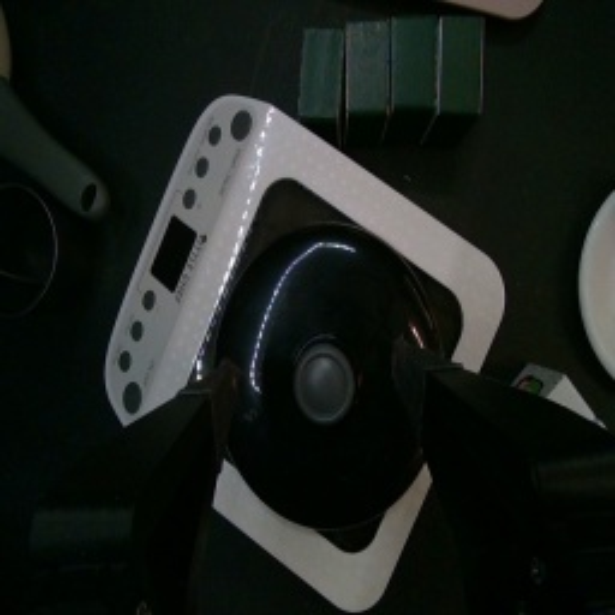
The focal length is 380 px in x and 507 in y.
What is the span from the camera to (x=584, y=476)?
7.1cm

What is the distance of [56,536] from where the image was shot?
0.069 m

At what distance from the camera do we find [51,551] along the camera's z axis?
68mm

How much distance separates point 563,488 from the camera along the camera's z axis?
0.232 feet

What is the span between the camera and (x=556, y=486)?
0.233 ft

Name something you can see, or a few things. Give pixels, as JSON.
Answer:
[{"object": "pot lid", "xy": [318, 387]}]
